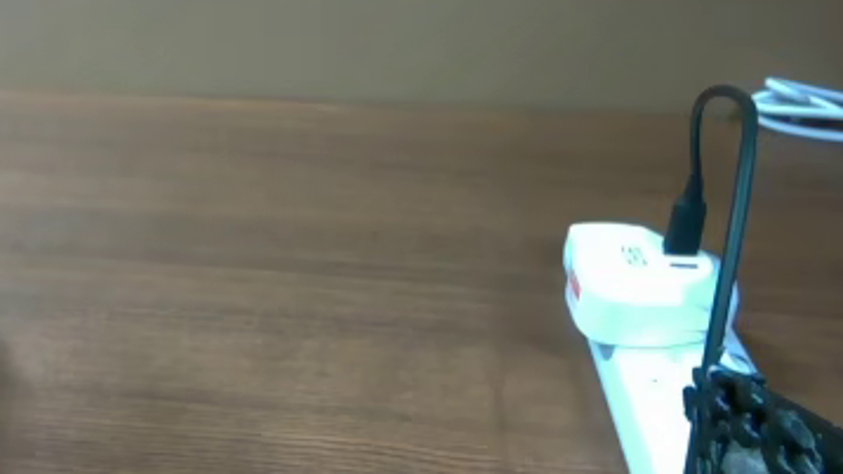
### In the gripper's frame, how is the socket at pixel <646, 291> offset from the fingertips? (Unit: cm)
It's 13.9 cm to the right, 13.5 cm down and 20.5 cm forward in the gripper's frame.

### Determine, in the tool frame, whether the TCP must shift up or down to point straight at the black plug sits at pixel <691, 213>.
Move down.

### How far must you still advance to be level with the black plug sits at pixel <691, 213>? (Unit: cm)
22.7 cm more.

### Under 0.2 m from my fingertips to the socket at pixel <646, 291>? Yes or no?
no

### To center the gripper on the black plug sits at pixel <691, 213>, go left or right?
Right!

